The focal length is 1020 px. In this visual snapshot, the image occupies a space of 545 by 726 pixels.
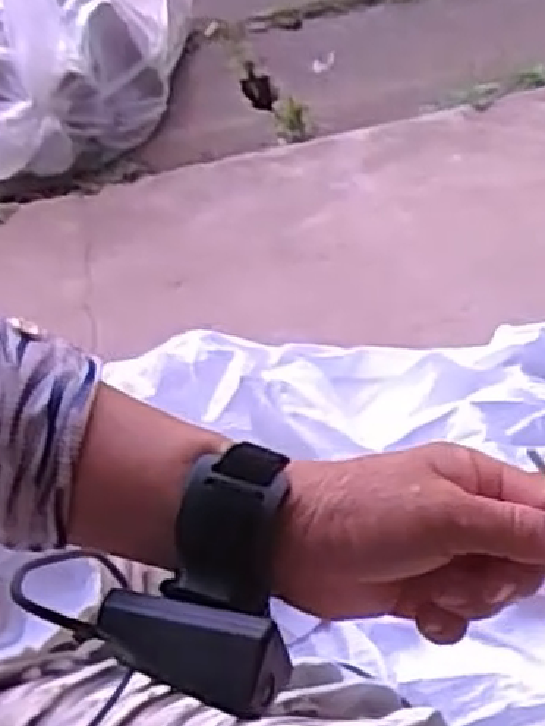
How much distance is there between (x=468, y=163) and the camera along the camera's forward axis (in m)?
1.45

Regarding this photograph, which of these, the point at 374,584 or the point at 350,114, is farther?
the point at 350,114

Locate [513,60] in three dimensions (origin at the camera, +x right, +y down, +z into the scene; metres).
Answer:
(0.384, -0.476, 1.659)

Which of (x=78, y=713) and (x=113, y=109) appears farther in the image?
(x=113, y=109)

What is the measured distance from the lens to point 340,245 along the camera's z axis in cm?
138.6

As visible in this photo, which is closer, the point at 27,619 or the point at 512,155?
the point at 27,619

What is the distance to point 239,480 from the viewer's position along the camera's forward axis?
1.216 feet

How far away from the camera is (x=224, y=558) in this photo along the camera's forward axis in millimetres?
365

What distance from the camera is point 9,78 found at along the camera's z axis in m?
1.45

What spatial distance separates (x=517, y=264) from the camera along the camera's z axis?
53.64 inches

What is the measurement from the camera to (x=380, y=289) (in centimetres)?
130.7

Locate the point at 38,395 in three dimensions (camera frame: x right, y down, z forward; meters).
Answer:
(-0.085, 0.013, 0.380)

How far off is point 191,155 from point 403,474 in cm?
122.8

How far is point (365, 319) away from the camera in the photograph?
1253 millimetres

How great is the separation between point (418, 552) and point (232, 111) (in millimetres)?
1414

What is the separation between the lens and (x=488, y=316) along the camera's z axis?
1.27 m

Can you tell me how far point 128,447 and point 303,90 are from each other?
1.46 meters

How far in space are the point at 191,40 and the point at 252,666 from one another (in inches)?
64.11

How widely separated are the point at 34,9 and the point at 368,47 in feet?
2.07

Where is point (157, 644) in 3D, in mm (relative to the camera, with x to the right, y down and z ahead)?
(-42, 104, 370)

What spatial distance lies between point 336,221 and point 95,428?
1.05m

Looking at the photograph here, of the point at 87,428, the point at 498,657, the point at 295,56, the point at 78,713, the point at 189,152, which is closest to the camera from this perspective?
the point at 87,428

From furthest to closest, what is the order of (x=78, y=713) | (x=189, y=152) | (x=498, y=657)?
1. (x=189, y=152)
2. (x=498, y=657)
3. (x=78, y=713)
